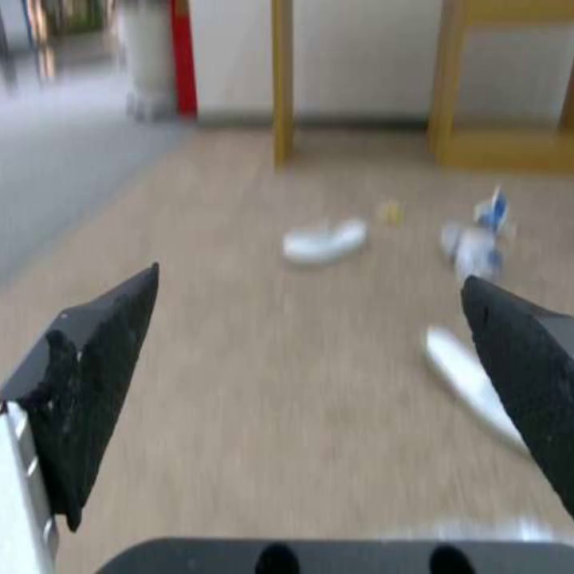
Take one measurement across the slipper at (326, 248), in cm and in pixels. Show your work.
Physical size ≈ 8.0 cm
Edges: (323, 229), (329, 262)
Size in the image = sqrt((329 - 323)^2 + (262 - 229)^2) = 34 px
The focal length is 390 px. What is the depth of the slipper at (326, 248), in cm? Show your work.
Distance = focal length * physical size / size in the image = 390 * 8.0 / 34 = 91.8 cm
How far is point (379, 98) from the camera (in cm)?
193.6
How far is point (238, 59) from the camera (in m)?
1.966
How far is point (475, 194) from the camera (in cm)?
125.8
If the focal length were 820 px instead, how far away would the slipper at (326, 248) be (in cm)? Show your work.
Distance = focal length * physical size / size in the image = 820 * 8.0 / 34 = 192.9 cm
